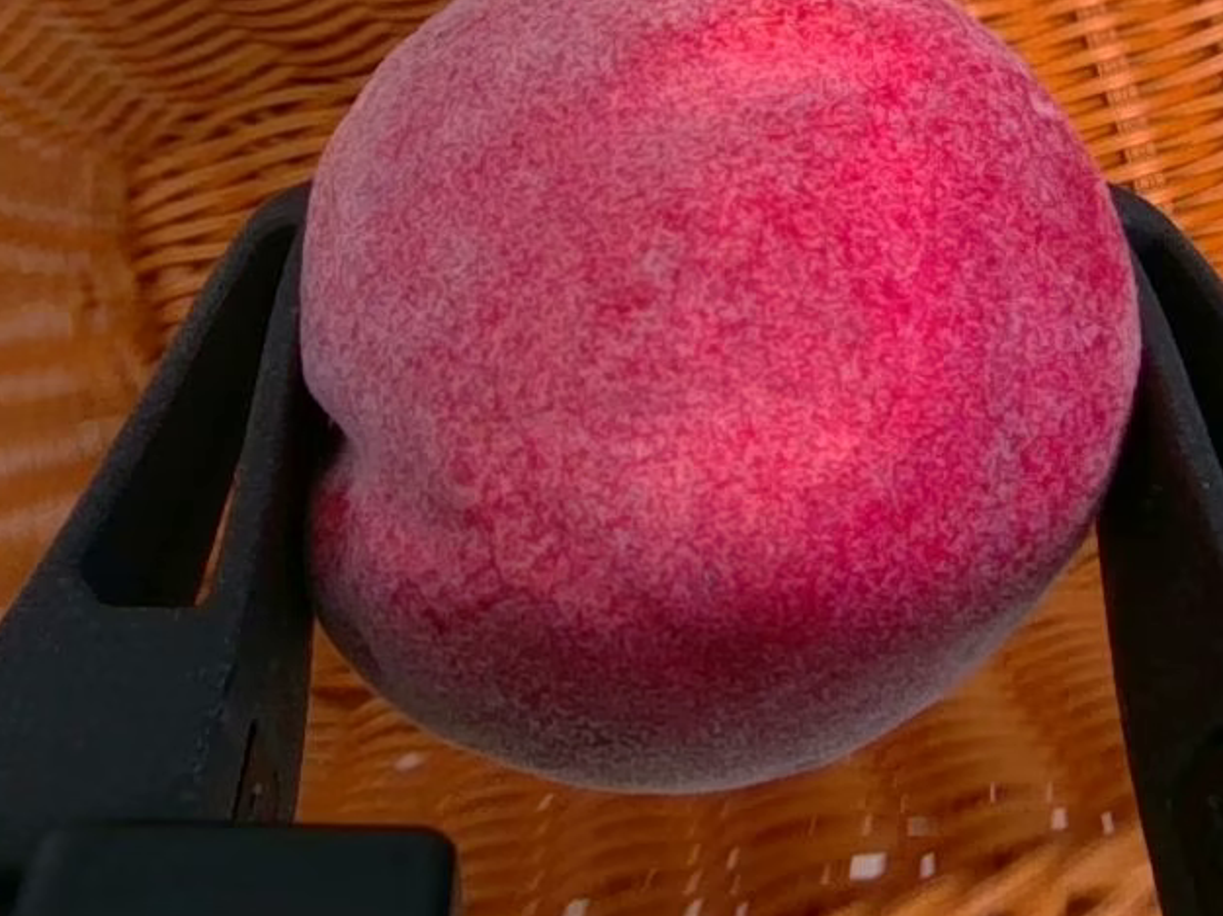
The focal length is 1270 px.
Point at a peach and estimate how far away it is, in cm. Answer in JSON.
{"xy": [719, 336], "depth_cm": 7.8}
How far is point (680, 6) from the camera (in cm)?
8.9
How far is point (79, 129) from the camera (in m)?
0.244
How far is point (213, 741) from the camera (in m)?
0.070
